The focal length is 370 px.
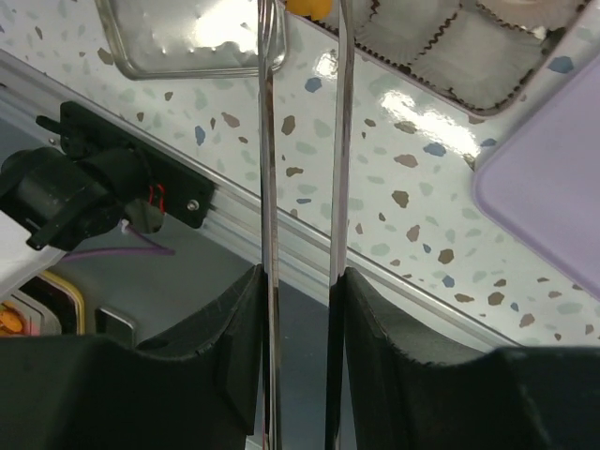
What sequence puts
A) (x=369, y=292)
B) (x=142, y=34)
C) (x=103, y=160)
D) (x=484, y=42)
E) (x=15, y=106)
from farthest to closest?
(x=15, y=106)
(x=103, y=160)
(x=142, y=34)
(x=484, y=42)
(x=369, y=292)

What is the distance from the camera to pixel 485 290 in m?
0.378

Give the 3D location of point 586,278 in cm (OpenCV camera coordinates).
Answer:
(25.6, 4.4, 33.4)

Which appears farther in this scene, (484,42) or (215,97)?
(215,97)

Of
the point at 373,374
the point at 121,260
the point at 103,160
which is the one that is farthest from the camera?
the point at 121,260

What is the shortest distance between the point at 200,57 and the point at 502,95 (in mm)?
261

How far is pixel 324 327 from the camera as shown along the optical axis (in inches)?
18.67

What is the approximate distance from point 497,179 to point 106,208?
1.158 ft

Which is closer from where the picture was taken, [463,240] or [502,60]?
[502,60]

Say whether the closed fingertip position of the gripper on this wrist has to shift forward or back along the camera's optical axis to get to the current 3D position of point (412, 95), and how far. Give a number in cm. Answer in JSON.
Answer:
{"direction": "forward", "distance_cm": 15.4}

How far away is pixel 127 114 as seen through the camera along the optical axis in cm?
40.5

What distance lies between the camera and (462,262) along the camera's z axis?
0.370 metres

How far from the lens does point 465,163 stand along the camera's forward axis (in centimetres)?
31.9

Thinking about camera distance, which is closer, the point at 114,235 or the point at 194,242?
the point at 194,242

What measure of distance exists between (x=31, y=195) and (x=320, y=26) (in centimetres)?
27.0

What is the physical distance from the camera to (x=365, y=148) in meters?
0.340

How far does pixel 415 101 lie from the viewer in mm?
305

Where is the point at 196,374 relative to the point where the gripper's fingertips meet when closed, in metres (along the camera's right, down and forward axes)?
(-0.013, 0.001, -0.101)

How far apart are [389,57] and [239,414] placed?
25.8cm

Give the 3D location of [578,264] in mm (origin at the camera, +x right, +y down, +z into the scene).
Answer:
(246, 31, 330)

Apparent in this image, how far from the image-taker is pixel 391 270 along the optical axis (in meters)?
0.401

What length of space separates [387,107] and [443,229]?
0.423ft

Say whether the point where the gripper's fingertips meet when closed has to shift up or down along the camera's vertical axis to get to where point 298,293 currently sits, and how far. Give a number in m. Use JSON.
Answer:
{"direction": "down", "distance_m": 0.060}

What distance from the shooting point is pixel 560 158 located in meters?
0.290

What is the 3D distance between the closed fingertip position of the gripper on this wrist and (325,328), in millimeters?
342

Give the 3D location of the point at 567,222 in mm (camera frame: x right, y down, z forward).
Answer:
(224, -7, 314)

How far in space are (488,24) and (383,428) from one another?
27.9 cm
